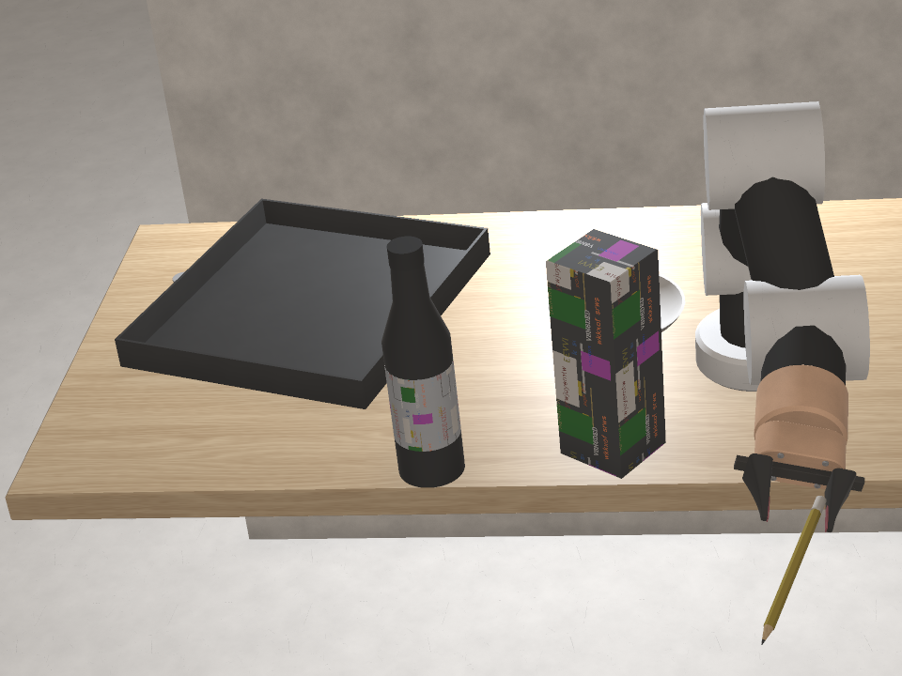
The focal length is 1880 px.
The camera sees the pencil at a depth of 1.36 m.
The bottle measures 0.06 m across.
Between the tray and the bottle, the one that lies farther from the camera is the tray.
